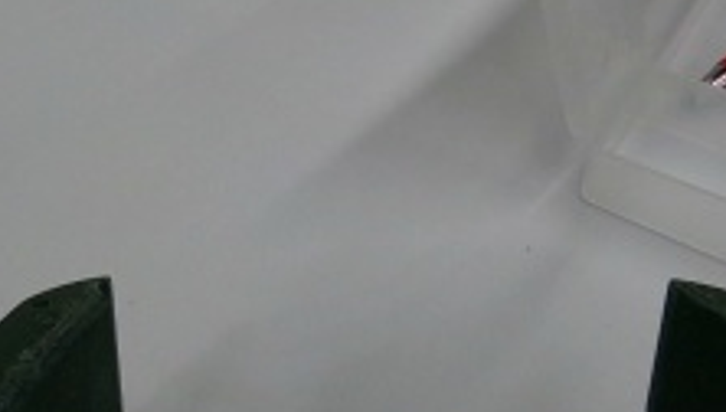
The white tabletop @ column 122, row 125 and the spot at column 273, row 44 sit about 6.2 cm from each other.
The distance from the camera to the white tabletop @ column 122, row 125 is 22.9 cm.
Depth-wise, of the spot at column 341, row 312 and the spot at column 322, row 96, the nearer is the spot at column 341, row 312.
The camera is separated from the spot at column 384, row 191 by 20.9 cm.
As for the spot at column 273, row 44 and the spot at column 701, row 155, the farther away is the spot at column 273, row 44.
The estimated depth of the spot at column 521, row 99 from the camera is 23.7 cm.
